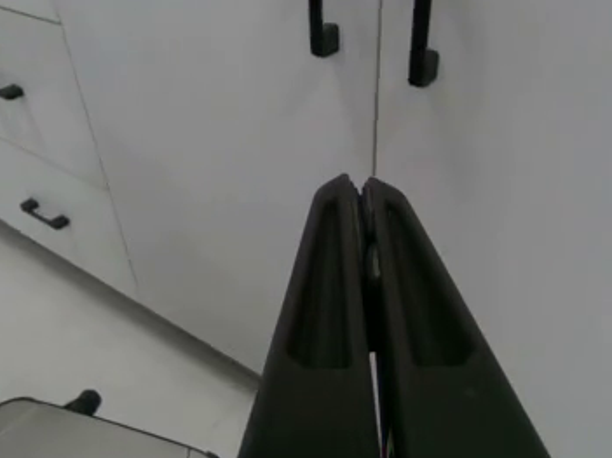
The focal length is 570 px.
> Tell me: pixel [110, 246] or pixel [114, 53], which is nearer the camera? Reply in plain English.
Pixel [114, 53] is the nearer one.
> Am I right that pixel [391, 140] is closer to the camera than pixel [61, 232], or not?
Yes.
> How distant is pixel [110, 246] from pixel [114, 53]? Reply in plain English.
Best guess: 348 millimeters.
